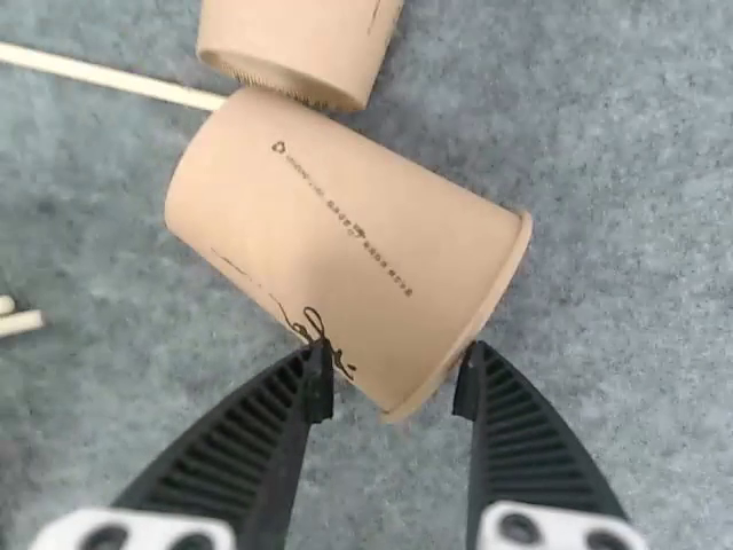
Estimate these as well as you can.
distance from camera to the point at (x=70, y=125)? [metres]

approximately 0.188 metres

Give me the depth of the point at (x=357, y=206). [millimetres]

approximately 139 millimetres

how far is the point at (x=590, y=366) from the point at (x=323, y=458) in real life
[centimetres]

approximately 10.9 centimetres

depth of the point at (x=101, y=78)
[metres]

approximately 0.188 metres

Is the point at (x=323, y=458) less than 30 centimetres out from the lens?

yes

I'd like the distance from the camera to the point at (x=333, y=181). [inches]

approximately 5.6 inches

